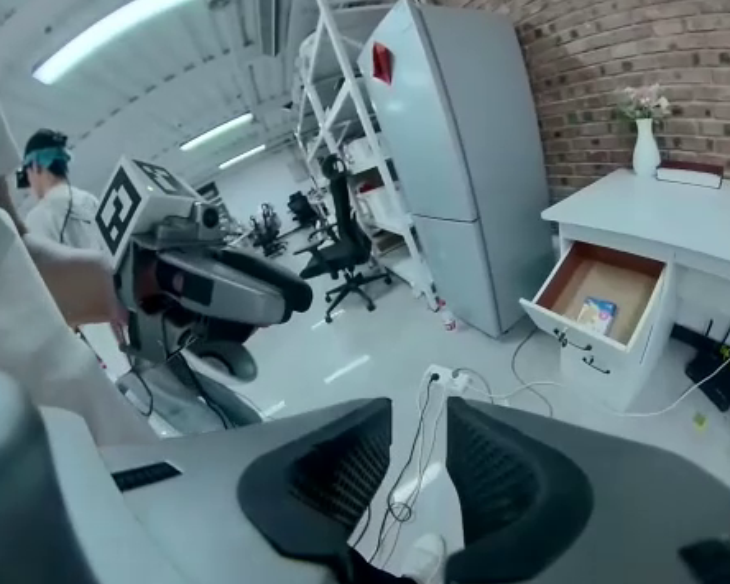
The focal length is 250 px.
Find the distance between pixel 365,364 and the camera.
(A) 1.64 m
(B) 1.00 m
(C) 0.61 m
(D) 0.37 m
A
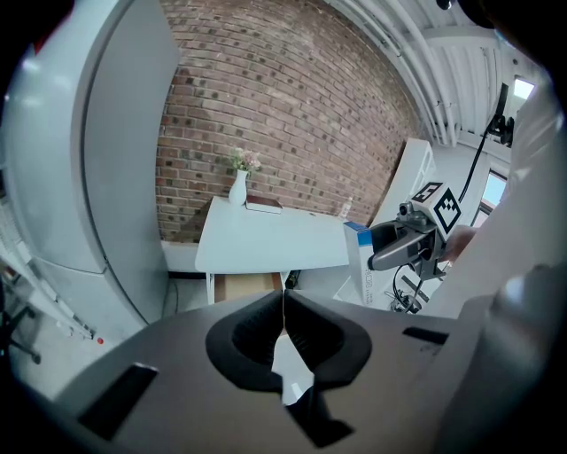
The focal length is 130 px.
Find the distance between pixel 279,191 and the camera.
(A) 1.92 m
(B) 1.03 m
B
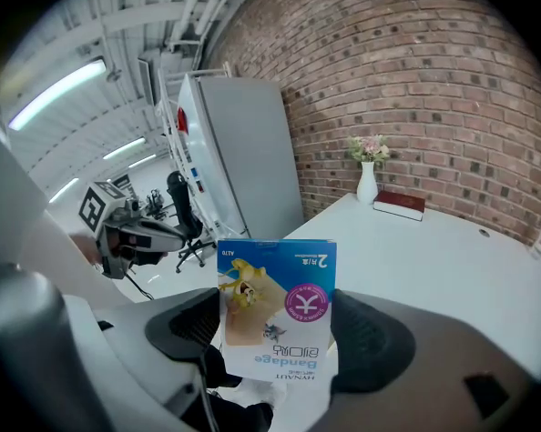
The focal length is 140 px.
Find the distance between pixel 254,115 and the camera.
(A) 0.35 m
(B) 0.71 m
(C) 2.88 m
(D) 1.43 m
B
